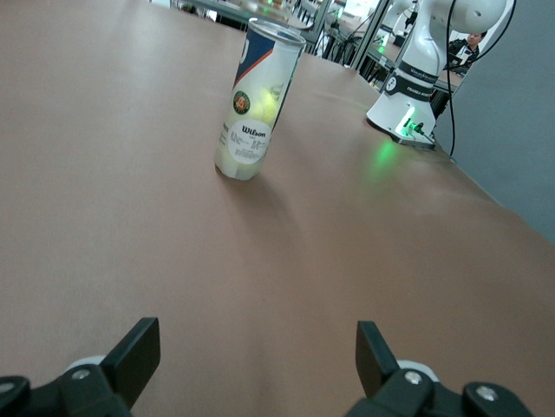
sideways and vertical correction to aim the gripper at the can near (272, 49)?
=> Right 0.0 inches / up 9.2 inches.
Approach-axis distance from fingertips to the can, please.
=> 10.1 inches.
